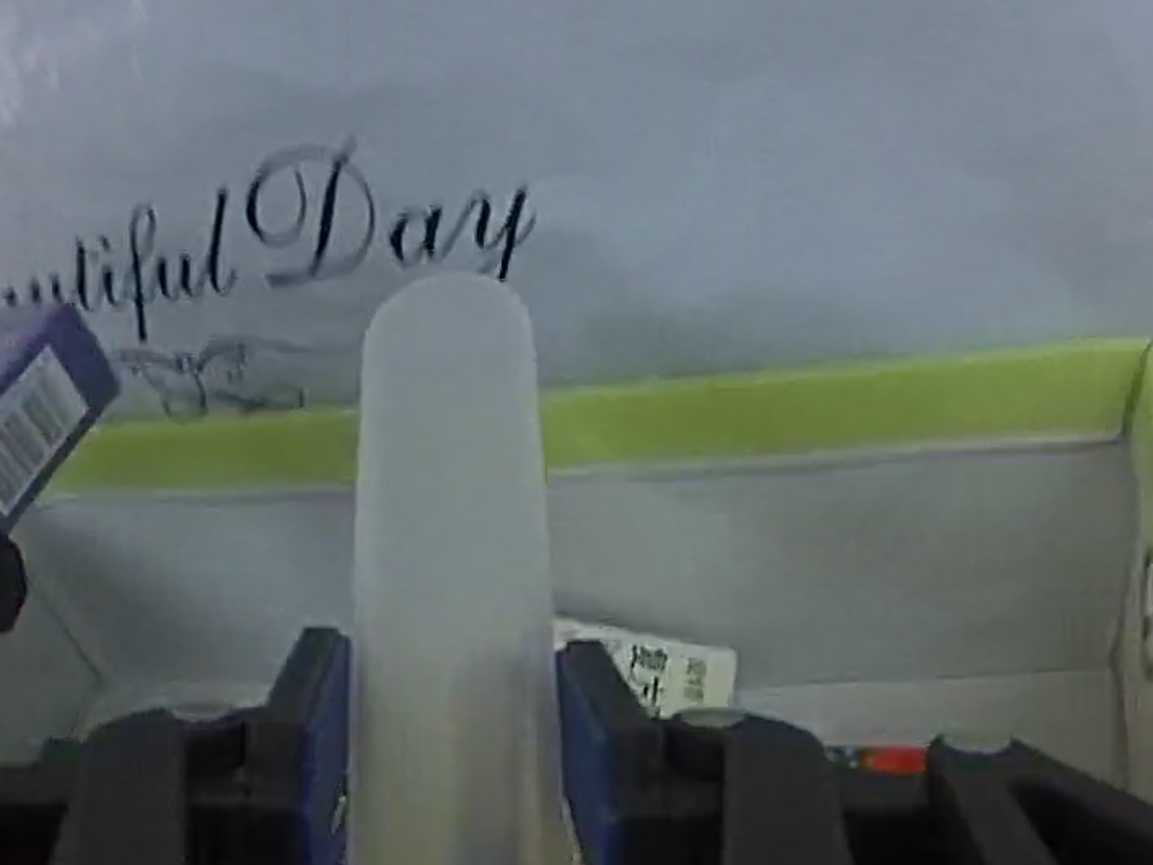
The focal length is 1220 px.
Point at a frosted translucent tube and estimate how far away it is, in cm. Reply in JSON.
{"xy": [456, 860], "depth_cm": 11.7}
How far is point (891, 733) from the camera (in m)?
0.226
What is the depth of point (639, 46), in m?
0.187
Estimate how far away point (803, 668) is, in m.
0.242
